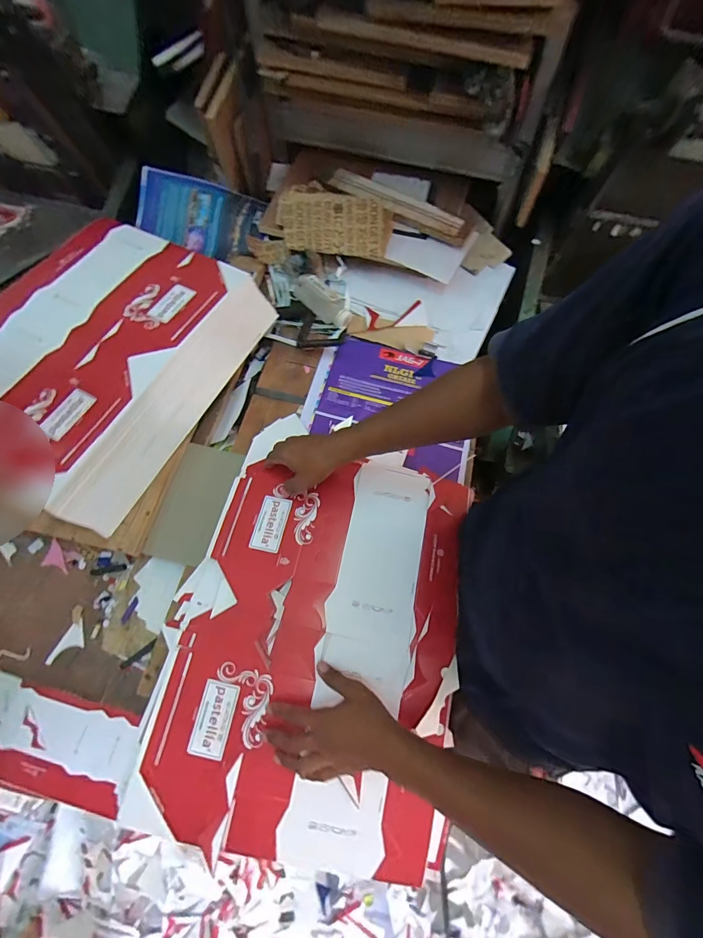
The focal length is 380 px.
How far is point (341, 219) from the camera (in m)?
0.818
